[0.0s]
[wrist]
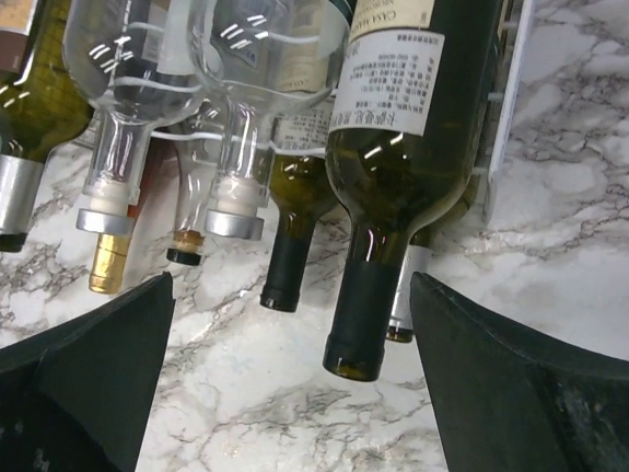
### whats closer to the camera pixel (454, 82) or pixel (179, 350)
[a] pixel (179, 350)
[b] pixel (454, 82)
b

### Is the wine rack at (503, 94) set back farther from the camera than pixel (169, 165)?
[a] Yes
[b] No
b

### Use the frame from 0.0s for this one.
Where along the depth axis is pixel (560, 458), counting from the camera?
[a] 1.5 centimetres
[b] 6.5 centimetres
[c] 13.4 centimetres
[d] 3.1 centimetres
b

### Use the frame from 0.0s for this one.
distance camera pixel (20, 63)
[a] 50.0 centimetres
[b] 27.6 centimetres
b

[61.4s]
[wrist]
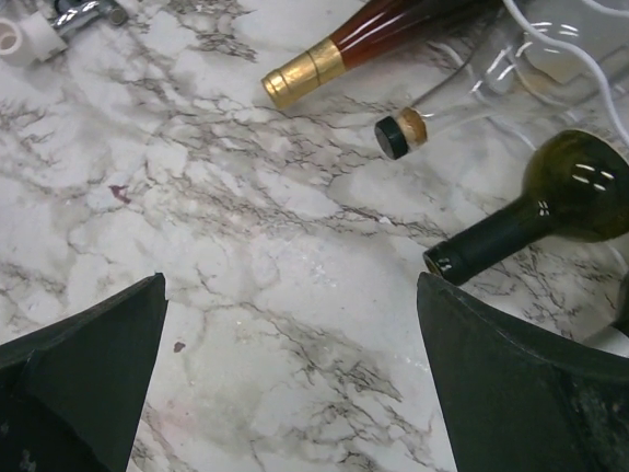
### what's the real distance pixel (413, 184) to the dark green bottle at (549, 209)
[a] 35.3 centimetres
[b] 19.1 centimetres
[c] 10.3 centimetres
c

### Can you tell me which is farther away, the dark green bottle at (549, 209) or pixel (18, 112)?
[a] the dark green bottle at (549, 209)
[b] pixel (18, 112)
b

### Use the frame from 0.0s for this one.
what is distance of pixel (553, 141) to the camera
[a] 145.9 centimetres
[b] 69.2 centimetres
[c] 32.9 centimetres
c

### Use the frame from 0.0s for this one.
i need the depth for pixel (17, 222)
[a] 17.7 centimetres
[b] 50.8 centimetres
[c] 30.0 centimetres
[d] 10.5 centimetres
c

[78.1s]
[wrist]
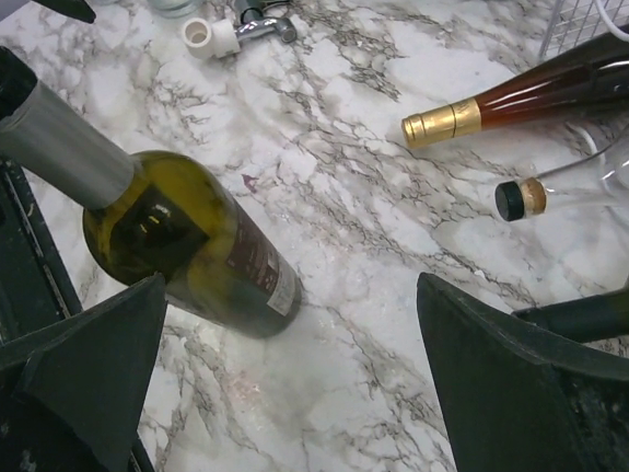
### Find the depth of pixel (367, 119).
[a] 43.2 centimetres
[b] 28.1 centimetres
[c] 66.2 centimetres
a

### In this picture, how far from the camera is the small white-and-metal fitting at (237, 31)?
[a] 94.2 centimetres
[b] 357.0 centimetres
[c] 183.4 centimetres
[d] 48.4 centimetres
d

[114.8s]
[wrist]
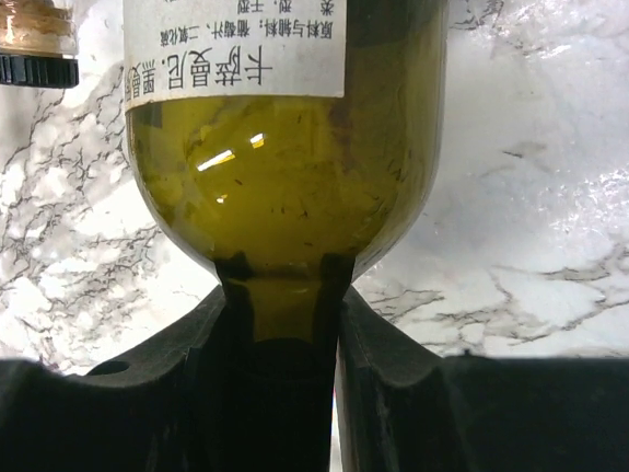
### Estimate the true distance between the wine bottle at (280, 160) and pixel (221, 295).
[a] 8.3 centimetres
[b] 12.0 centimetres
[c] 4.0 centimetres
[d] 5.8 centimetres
d

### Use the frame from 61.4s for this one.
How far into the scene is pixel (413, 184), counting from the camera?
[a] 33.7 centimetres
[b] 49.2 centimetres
a

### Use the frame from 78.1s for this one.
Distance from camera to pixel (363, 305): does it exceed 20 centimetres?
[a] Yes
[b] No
a

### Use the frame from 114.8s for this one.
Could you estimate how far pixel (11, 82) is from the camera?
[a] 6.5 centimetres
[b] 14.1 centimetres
b

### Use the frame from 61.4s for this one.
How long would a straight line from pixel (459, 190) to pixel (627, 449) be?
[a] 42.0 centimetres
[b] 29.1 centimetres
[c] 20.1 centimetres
b

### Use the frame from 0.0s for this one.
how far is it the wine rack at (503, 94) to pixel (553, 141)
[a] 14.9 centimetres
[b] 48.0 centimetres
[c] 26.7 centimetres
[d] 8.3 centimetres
a

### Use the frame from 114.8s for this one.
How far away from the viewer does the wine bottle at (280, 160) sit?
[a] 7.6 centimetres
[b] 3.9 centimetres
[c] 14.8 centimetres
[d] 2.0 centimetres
a

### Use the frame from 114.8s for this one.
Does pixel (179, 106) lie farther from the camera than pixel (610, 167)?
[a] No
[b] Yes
a

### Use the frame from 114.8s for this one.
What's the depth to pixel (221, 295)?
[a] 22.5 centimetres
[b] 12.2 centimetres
b

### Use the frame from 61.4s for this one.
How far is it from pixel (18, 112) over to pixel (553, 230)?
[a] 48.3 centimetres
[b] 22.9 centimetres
a

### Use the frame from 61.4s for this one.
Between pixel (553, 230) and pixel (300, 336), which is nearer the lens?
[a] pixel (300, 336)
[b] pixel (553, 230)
b

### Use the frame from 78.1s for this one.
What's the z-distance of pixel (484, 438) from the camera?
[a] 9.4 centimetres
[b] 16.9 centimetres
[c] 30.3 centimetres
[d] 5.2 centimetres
a

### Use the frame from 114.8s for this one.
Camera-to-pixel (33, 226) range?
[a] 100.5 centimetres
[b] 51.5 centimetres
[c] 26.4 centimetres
c

